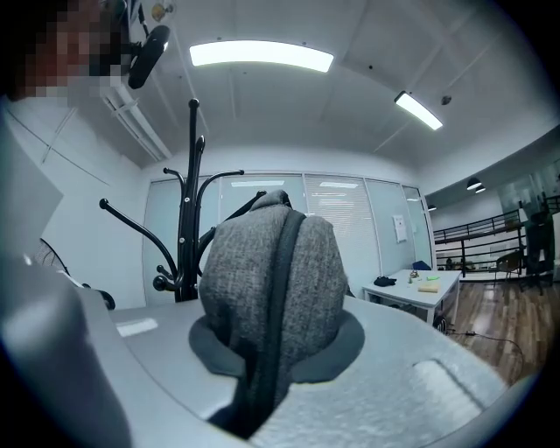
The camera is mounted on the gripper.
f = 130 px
For the point at x=225, y=206 versus the point at x=375, y=150, the deeper object is the point at x=375, y=150.
Measured from the camera, the point at x=241, y=108 is 1.5 metres away.
In camera coordinates, the point at x=352, y=182 has a depth of 1.8 metres.
Depth-wise, of the point at x=222, y=178 and the point at x=388, y=215, the nearer is the point at x=222, y=178.
The range from the camera to the point at x=309, y=138 is 1.8 metres.
